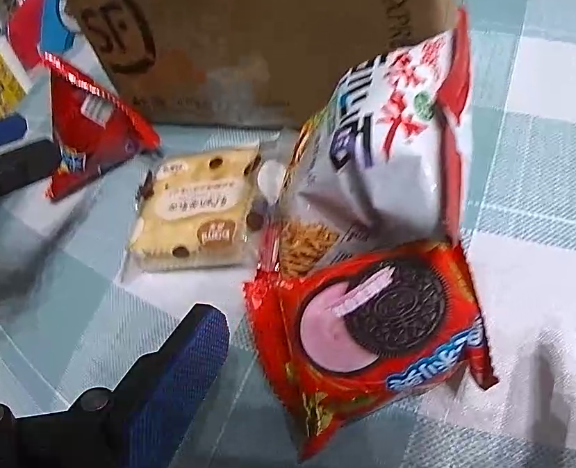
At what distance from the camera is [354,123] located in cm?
12.7

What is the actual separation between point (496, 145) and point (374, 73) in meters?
0.087

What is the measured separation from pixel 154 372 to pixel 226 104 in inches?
6.94

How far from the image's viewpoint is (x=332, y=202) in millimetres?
140

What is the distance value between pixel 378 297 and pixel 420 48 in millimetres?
87

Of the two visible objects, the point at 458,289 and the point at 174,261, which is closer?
the point at 458,289

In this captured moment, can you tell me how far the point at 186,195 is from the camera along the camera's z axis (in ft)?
0.672

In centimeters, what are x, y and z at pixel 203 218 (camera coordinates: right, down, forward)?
(-3.8, -0.6, 19.0)

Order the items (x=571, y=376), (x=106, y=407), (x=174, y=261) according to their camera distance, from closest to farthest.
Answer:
1. (x=106, y=407)
2. (x=571, y=376)
3. (x=174, y=261)

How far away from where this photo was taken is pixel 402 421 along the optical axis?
0.438 ft

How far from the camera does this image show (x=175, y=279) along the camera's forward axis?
20.1cm

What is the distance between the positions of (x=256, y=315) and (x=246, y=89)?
11.9cm

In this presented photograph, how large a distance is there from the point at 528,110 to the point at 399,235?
125mm

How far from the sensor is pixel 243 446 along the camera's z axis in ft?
0.481

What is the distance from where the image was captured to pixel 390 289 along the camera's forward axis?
131 millimetres

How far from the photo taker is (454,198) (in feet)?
0.375

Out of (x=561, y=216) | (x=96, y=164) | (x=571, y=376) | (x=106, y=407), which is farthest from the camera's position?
(x=96, y=164)

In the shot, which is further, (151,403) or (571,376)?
(571,376)

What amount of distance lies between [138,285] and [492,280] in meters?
0.165

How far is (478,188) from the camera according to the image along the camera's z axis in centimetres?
17.5

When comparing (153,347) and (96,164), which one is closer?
(153,347)

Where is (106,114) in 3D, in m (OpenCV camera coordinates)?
(-0.114, -0.067, 0.236)

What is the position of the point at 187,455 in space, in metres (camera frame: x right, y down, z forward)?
(-0.045, 0.087, 0.151)
